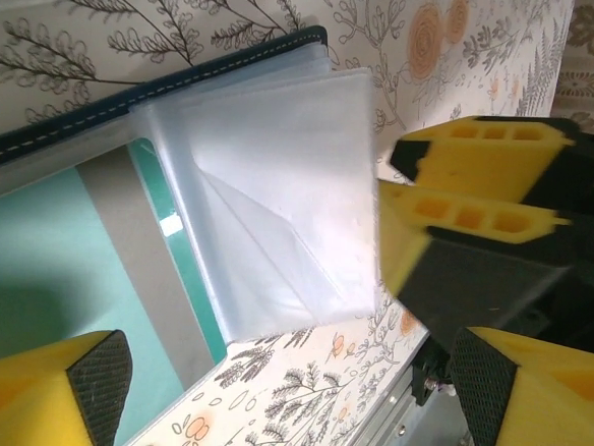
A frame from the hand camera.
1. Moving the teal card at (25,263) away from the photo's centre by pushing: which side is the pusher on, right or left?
right
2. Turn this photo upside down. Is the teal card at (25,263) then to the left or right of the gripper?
right
